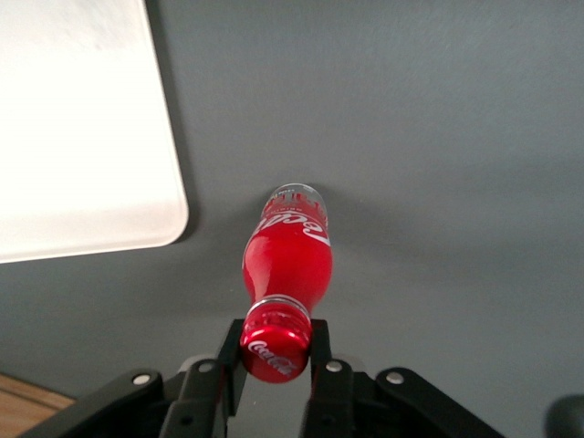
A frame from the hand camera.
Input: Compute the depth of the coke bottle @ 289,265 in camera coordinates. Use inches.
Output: Around 6.8 inches
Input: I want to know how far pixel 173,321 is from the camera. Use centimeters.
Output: Around 35.6 centimeters
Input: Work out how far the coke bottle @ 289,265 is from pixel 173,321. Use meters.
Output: Around 0.235 meters
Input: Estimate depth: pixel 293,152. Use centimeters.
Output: Around 30.6 centimeters
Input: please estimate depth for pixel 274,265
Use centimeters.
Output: Around 17.2 centimeters
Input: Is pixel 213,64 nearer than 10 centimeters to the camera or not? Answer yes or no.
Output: No
